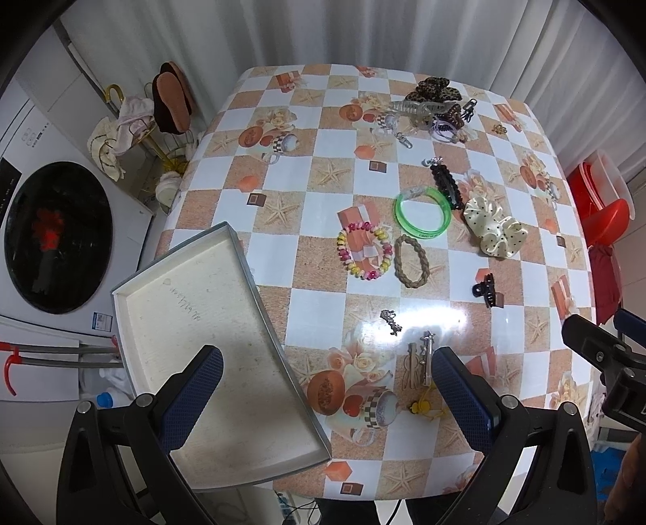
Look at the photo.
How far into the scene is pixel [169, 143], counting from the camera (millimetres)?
The camera sees pixel [169, 143] at a depth of 869 mm.
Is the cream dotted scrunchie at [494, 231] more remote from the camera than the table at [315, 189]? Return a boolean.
false
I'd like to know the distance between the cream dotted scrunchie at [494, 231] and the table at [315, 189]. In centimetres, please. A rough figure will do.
The actual distance between the cream dotted scrunchie at [494, 231] and the table at [315, 189] is close to 24 cm.
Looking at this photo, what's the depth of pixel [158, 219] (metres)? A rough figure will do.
The distance from the camera to pixel [158, 219] is 0.97 m.
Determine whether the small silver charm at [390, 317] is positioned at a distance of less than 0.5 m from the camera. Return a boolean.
true
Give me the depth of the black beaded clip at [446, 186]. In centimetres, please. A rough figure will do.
The distance between the lens and the black beaded clip at [446, 186] is 31 cm.
